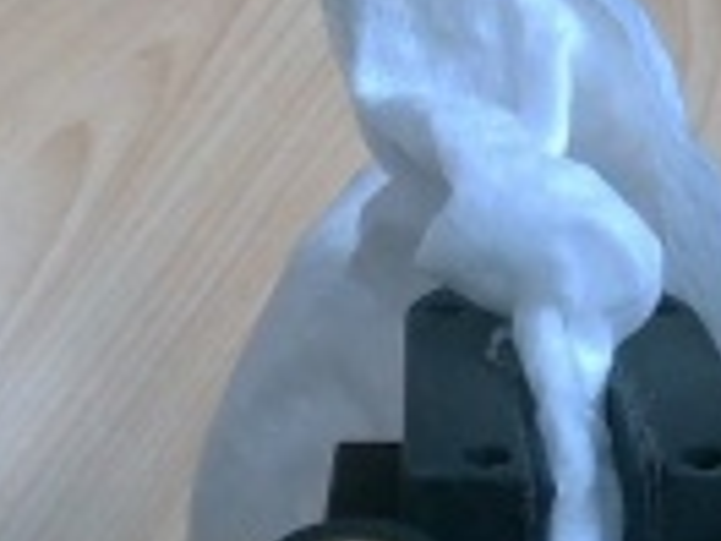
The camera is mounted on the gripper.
| true distance the spot at (428, 303) to the spot at (499, 401) (centimetres) | 1.7 |
| viewer distance to the spot at (641, 286) (centimetres) | 9.5 |
| the spot at (417, 450) depth estimate (centimetres) | 8.1 |
| far object the spot at (423, 237) vs the spot at (161, 95) | spot at (161, 95) |
| estimated depth of the spot at (499, 401) (centimetres) | 8.7 |
| estimated depth of the spot at (428, 303) (centimetres) | 10.2 |
